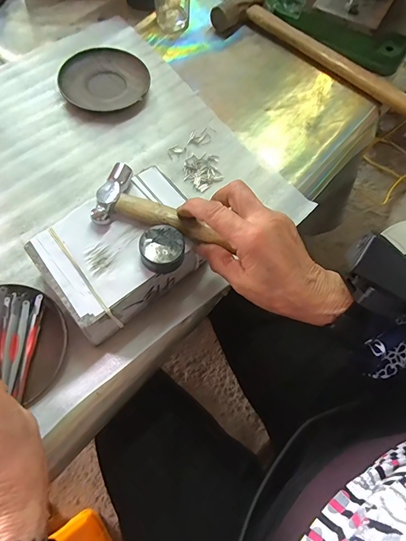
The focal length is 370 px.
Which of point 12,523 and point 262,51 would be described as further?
point 262,51

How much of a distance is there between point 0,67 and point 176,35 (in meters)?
0.26

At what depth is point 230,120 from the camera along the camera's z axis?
48.7 centimetres

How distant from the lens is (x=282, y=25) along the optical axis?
541 millimetres

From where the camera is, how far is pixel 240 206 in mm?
299

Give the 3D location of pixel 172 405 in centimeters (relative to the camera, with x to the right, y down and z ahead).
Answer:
(-3.7, 16.2, 44.3)

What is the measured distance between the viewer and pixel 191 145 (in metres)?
0.46

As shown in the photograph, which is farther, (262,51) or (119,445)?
(262,51)

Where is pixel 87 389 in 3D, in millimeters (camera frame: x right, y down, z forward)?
(-97, 100, 310)

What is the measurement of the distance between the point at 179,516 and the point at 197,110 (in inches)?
18.69

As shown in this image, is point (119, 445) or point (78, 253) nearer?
point (78, 253)

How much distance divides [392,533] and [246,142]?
0.41 m

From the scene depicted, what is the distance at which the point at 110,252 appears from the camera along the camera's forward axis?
0.32 metres

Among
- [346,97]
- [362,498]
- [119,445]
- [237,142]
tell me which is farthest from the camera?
[346,97]

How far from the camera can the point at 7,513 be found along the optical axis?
8.29 inches

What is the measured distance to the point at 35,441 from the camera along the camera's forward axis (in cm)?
24.0

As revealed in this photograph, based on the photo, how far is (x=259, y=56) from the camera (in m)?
0.54

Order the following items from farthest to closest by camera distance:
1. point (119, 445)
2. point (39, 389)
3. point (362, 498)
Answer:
point (119, 445), point (39, 389), point (362, 498)

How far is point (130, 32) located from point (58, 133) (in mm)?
216

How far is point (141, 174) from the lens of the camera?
36.2 centimetres

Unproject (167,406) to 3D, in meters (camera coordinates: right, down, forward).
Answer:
(-0.042, 0.162, 0.441)

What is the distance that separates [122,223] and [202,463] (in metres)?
0.27

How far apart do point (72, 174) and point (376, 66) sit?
0.47 meters
